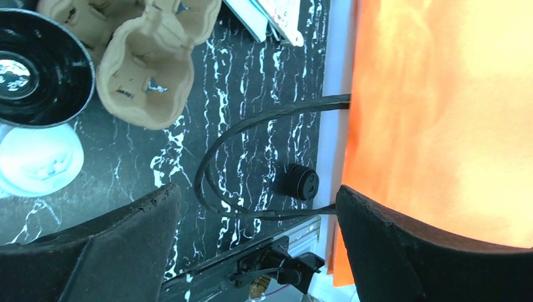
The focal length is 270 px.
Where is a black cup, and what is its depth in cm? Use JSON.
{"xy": [47, 67], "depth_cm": 27.3}
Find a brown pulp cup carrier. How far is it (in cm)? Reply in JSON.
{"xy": [139, 38], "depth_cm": 28.4}
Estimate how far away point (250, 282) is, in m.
0.651
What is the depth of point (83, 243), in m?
0.066
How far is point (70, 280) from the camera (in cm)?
6.1
